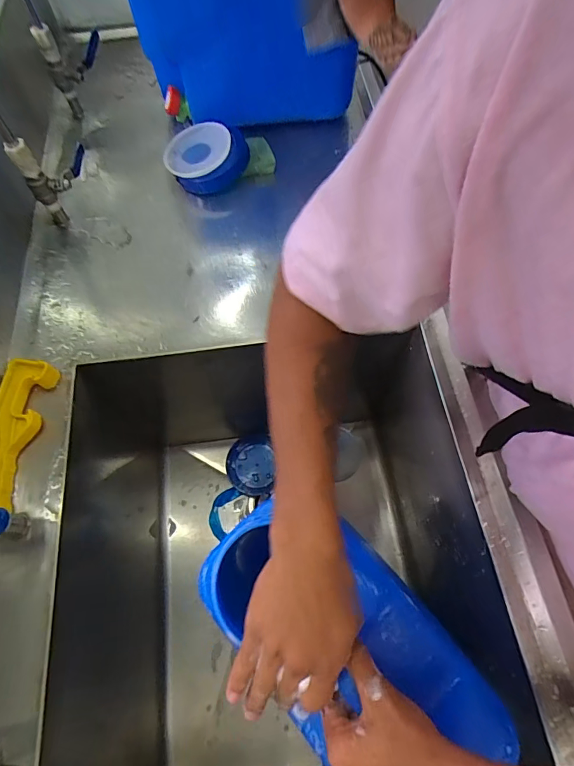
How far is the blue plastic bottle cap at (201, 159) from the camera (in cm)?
66.9
